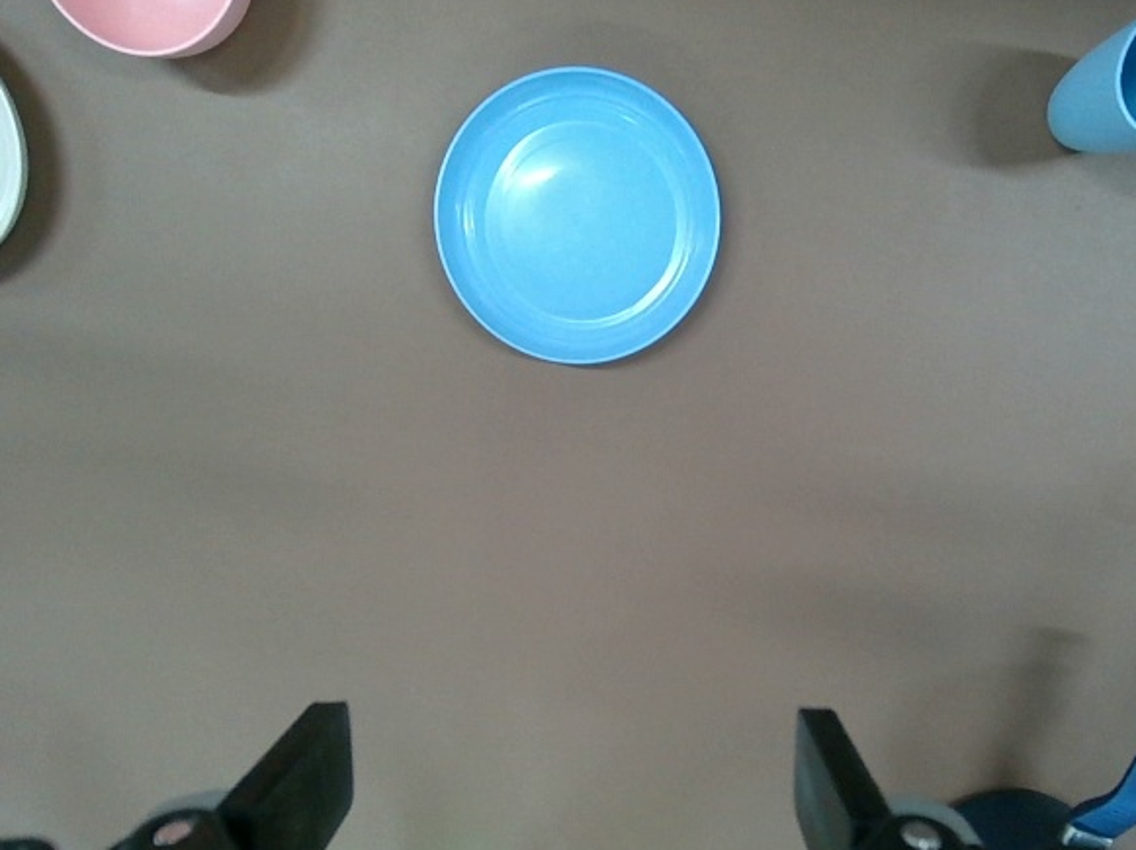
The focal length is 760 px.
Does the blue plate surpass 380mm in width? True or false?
False
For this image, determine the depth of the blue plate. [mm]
542
